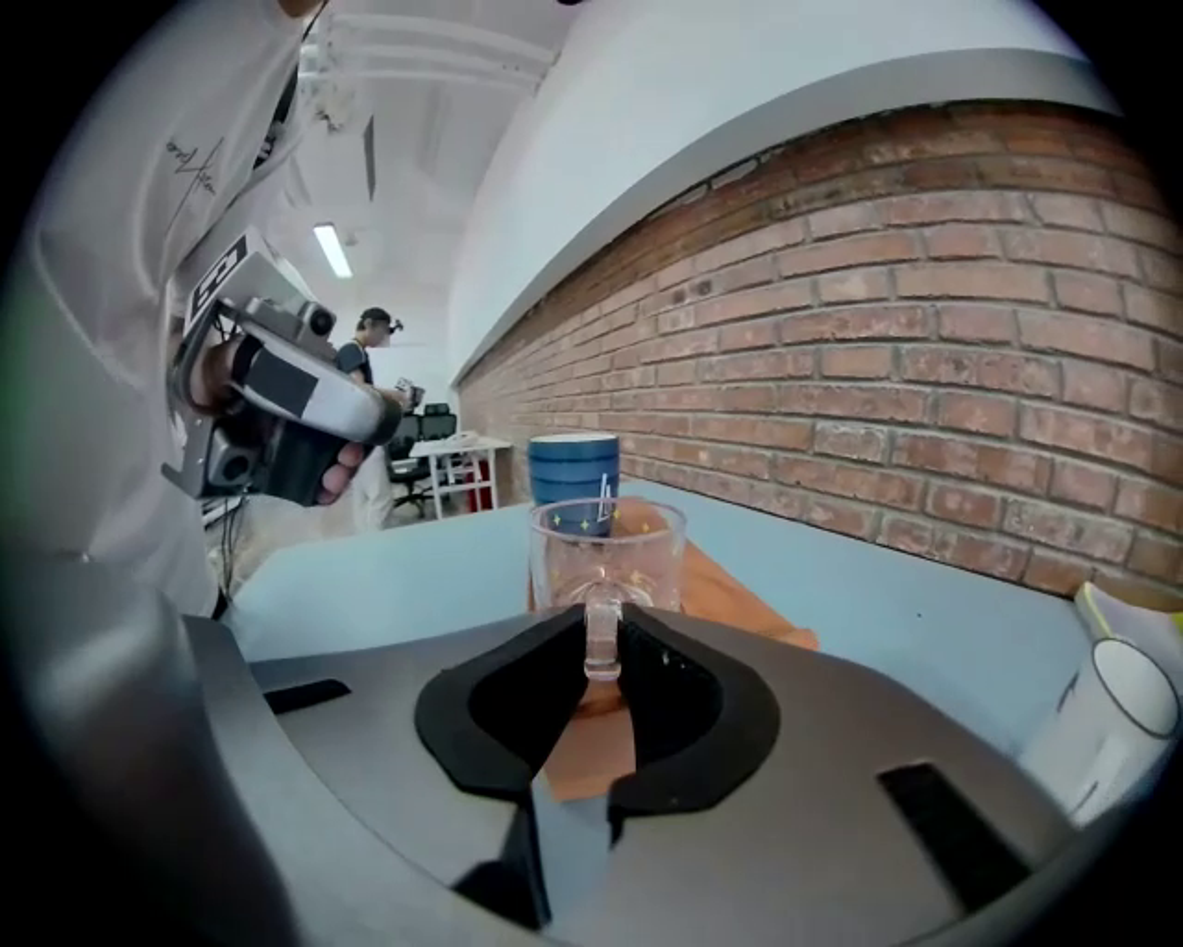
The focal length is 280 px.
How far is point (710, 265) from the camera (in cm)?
46.7
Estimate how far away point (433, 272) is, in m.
2.73
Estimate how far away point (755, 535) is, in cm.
39.1
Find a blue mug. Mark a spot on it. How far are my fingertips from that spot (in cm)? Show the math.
Where the fingertips would meet: at (586, 606), depth ≈ 10.7 cm
Blue mug: at (568, 465), depth ≈ 19.9 cm
Ahead = object depth - fingertip depth = 19.9 - 10.7 = 9.2 cm
Right of the fingertips ≈ -1.8 cm
Down from the fingertips ≈ -6.0 cm
Straight-line distance = sqrt(ahead^2 + right^2 + down^2) = sqrt(9.2^2 + (-1.8)^2 + (-6.0)^2) = 11.1 cm
